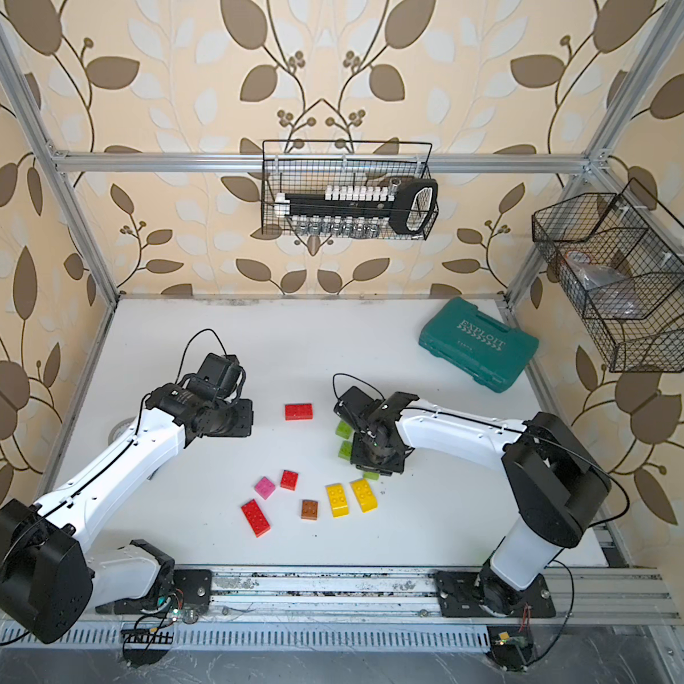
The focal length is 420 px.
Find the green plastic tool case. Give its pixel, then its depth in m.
(482, 347), 1.050 m
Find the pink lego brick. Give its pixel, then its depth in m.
(265, 487), 0.867 m
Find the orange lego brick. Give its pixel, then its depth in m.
(309, 509), 0.837 m
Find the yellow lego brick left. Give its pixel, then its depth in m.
(340, 508), 0.845 m
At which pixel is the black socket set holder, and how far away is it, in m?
(406, 206), 0.851 m
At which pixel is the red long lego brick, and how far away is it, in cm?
(294, 411), 97.3 cm
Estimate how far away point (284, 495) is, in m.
0.87
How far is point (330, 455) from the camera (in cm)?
92.0
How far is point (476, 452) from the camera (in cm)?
53.6
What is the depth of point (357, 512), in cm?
85.4
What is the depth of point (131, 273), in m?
1.21
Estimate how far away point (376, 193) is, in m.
0.83
